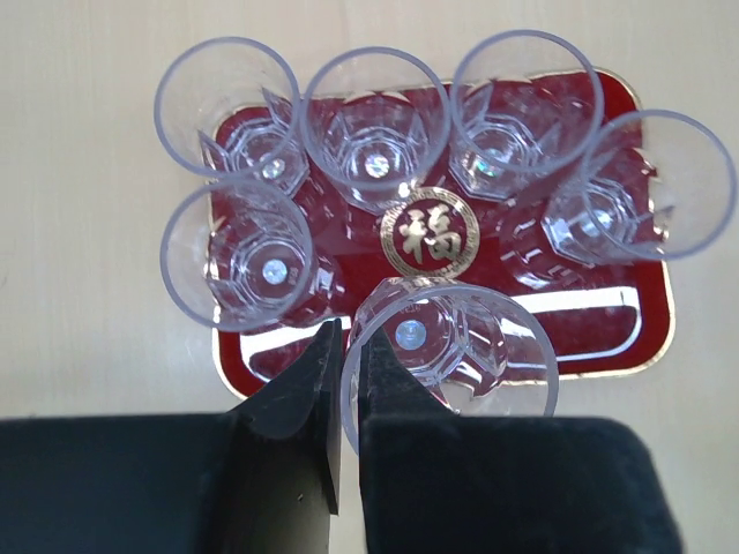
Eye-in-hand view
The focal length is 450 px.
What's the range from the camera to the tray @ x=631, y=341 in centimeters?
About 24 cm
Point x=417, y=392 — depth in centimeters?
About 9 cm
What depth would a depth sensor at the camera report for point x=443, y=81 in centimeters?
About 26 cm
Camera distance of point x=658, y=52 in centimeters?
About 26 cm
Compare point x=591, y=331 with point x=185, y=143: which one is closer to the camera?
Point x=185, y=143
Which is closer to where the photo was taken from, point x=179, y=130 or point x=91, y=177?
Point x=179, y=130
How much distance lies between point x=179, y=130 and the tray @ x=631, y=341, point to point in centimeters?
About 25 cm
